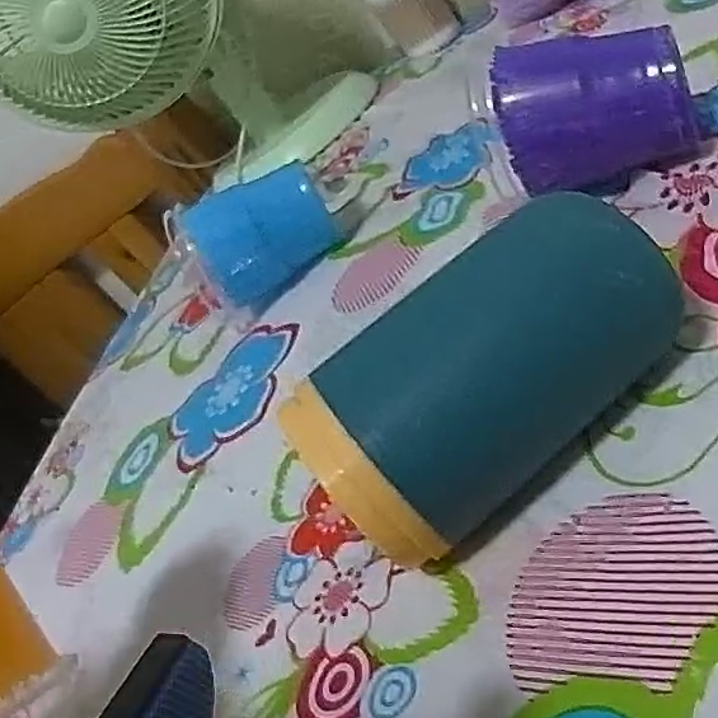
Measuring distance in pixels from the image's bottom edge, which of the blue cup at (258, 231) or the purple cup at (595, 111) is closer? the blue cup
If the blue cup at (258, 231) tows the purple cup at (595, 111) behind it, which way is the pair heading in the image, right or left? left
